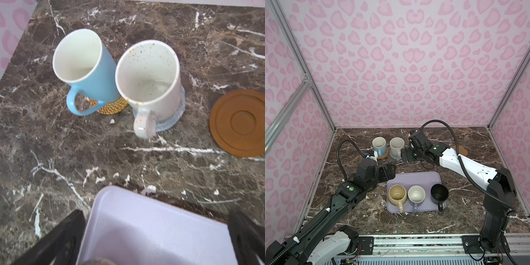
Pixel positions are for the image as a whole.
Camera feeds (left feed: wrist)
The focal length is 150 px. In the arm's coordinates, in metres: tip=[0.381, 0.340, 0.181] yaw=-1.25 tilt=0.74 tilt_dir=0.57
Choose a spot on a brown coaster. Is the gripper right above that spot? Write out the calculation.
Brown coaster: at (246, 122)
Where the gripper would land: (175, 188)
Offset right in the image ≈ 0.123 m
Offset up in the image ≈ 0.099 m
Image right, in the arm's axes = (cos(yaw), sin(yaw)) = (cos(-1.25), sin(-1.25)) = (0.315, -0.949)
Image up, in the arm's axes = (-sin(yaw), cos(yaw)) = (0.949, 0.315)
Move = offset right · image right + offset up · image up = 0.123 · (0.315, -0.949) + 0.099 · (0.949, 0.315) = (0.133, -0.086) m
New position = tip + move = (0.381, 0.340) + (0.133, -0.086) = (0.514, 0.254) m
Distance to move = √(0.133² + (-0.086)²) = 0.158 m
Lined up (within 0.02 m)? 0.158 ≥ 0.02, so no
